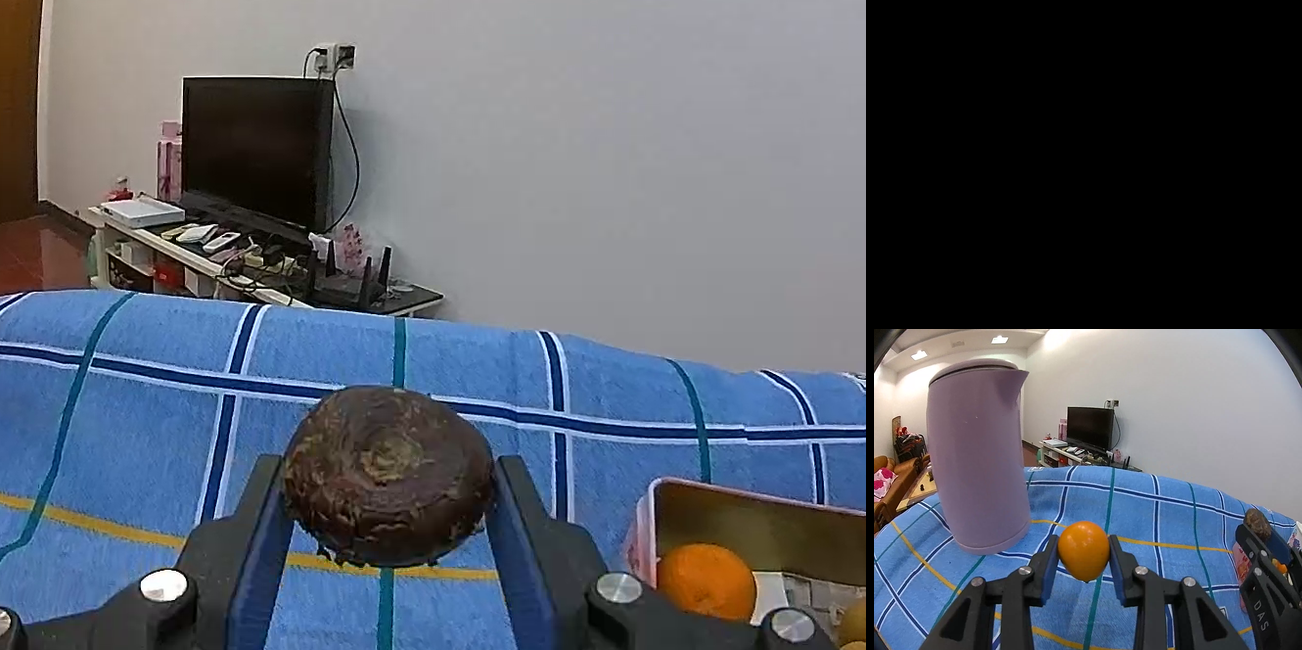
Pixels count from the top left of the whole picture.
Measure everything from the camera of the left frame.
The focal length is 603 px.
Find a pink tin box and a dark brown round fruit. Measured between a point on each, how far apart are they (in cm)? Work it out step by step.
Pink tin box: pixel (820, 529), depth: about 20.6 cm
Dark brown round fruit: pixel (386, 473), depth: about 10.6 cm
Gap in the image plane: about 20.6 cm
Depth gap = 20.6 - 10.6 = 10.0 cm
Straight-line distance = sqrt(gap in the image plane^2 + depth gap^2) = sqrt(20.6^2 + 10.0^2) = 22.9 cm
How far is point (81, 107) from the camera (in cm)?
315.2
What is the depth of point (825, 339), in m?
0.98
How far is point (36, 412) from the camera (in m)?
0.26
